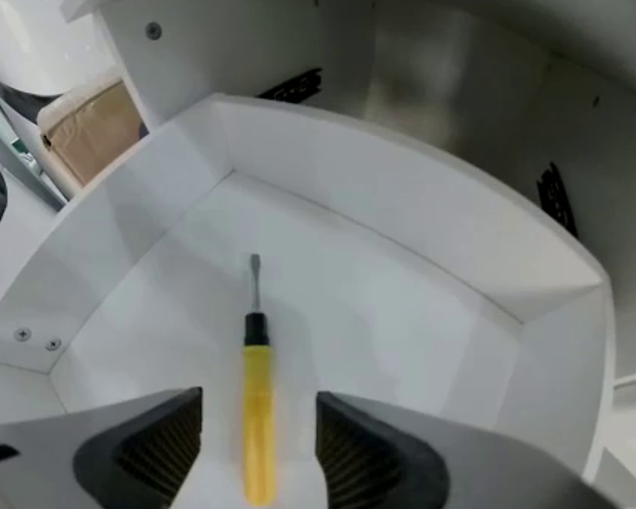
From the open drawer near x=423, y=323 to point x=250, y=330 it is 12cm.
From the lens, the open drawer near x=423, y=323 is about 16cm away.
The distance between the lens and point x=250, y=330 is 13cm.
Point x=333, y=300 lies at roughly 16cm from the camera.
